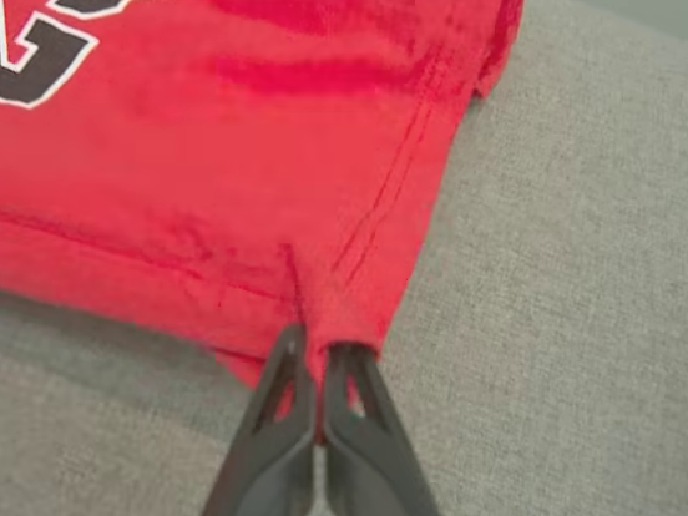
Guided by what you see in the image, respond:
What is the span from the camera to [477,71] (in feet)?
0.785

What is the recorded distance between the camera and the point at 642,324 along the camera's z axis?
0.758 ft

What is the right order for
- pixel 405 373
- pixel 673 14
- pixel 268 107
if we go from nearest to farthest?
1. pixel 405 373
2. pixel 268 107
3. pixel 673 14

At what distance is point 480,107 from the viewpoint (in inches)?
10.46

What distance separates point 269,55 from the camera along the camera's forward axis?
23.2cm

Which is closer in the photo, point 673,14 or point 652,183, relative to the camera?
point 652,183

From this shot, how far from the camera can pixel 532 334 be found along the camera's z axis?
0.220 m

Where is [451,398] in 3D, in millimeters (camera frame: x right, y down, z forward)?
(36, 47, 205)

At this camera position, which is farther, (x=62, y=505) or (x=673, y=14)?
(x=673, y=14)

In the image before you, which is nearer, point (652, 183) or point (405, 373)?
point (405, 373)

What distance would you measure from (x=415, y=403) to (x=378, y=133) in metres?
0.097

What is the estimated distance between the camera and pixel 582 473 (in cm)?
20.2

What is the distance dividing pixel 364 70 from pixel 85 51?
0.105 m

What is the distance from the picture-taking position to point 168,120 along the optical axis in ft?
0.720

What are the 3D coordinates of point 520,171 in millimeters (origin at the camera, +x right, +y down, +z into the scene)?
(70, -34, 253)

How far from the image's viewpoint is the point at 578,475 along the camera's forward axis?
0.202 metres

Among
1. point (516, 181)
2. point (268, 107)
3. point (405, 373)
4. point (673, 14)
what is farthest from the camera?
point (673, 14)

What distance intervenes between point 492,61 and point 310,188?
0.098m

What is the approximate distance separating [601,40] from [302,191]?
0.182 metres

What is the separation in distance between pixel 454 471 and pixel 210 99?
15.5 centimetres

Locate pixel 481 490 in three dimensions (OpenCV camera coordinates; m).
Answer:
(0.043, 0.073, 0.194)

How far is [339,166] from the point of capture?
0.219 m

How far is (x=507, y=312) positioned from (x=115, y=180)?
5.58 inches
